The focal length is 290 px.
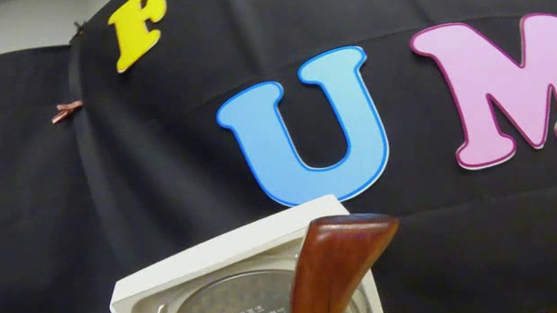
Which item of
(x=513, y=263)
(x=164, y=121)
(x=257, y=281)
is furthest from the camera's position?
(x=164, y=121)

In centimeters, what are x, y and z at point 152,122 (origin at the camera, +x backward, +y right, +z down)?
(-60.1, -28.3, -10.1)

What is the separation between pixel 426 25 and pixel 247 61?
1.135 feet

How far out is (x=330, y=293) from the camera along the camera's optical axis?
0.286 ft

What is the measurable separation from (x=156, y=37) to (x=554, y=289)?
3.636 ft

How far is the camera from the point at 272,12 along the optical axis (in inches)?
20.86

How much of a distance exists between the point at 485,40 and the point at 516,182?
296 mm

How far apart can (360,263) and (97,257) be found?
0.796 meters

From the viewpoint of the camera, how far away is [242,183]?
0.564 meters

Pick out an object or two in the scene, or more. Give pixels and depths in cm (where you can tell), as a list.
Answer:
- raised lid (210, 274)
- spoon (330, 292): 8.7 cm

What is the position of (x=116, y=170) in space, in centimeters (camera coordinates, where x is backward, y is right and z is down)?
(-61.5, -39.1, 1.4)

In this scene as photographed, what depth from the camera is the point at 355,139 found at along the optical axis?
0.484m

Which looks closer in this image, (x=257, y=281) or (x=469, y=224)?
(x=257, y=281)

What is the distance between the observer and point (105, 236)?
0.619 m

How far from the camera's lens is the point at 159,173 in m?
0.597

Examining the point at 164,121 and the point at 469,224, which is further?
the point at 164,121

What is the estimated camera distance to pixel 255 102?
54.3 cm

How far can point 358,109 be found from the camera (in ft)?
1.565
